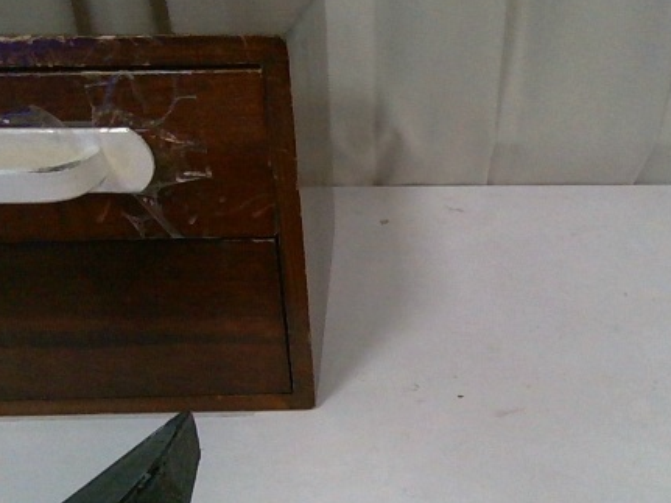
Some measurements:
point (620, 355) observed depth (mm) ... 411
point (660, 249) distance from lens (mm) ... 543
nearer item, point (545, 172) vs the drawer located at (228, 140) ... drawer located at (228, 140)
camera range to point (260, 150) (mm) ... 291
